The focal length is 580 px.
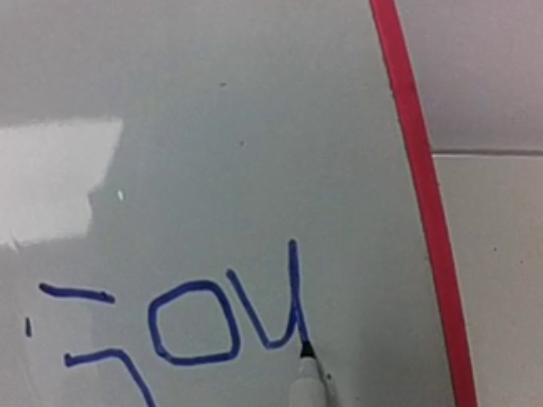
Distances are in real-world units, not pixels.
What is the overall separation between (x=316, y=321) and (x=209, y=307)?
0.083ft

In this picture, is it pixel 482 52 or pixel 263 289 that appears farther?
pixel 482 52

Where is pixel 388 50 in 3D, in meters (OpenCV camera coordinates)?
(0.027, -0.036, 0.130)

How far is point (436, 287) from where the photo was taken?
0.136 m

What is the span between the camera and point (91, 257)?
12.7cm

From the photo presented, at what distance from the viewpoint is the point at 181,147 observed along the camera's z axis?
0.417 ft

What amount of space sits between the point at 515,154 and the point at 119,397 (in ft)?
1.537

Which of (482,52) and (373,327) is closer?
(373,327)

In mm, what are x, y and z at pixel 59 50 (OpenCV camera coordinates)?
(-48, -35, 121)

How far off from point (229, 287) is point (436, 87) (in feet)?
1.360

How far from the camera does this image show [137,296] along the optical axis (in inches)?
5.06

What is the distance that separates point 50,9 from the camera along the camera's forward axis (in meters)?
0.120

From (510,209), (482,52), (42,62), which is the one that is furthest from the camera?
(482,52)

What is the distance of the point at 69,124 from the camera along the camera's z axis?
0.124 m

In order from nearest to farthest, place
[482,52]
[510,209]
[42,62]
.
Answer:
[42,62]
[510,209]
[482,52]

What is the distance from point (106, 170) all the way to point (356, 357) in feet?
0.242

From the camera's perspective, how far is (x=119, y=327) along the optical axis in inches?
5.06

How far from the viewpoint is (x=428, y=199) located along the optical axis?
0.441 feet

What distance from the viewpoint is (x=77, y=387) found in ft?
0.422

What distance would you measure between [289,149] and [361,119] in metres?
0.018

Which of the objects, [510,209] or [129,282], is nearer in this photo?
[129,282]

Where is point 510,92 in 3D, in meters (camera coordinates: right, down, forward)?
(0.211, -0.103, 0.479)

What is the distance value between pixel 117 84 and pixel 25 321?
5.9 centimetres
